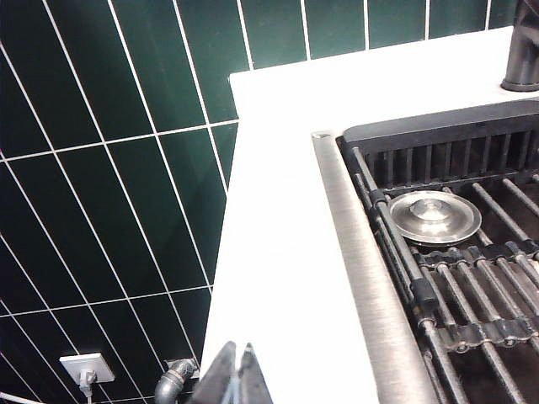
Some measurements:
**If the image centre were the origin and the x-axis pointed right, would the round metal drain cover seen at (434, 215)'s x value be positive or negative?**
positive

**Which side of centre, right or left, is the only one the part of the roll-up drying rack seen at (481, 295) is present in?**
right

